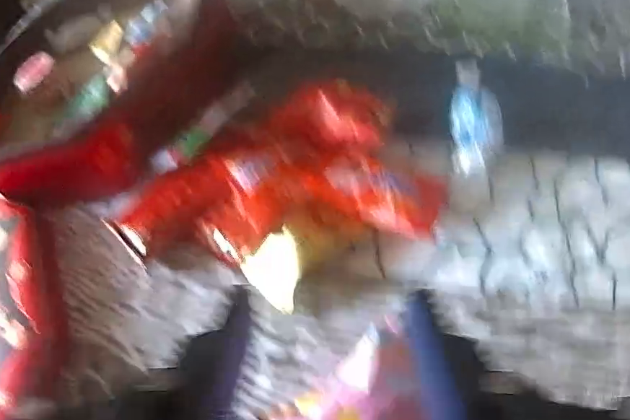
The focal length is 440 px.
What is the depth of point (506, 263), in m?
0.228
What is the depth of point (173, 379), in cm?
7.7
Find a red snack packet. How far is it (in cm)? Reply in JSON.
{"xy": [397, 202], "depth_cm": 23.3}
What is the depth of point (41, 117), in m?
0.359
